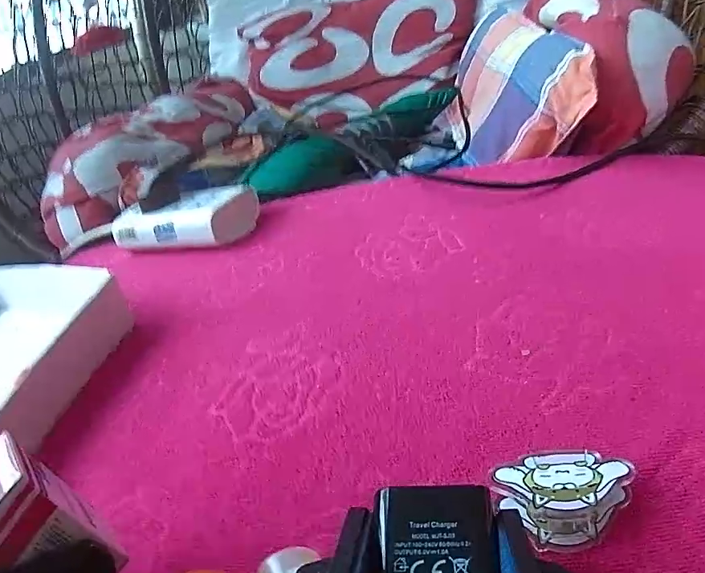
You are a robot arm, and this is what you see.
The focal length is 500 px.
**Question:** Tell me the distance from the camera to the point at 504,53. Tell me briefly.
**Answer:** About 16.6 in.

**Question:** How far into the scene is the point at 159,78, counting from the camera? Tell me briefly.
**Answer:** Estimated at 30.1 in.

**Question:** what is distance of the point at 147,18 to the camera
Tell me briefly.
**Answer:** Approximately 29.2 in.

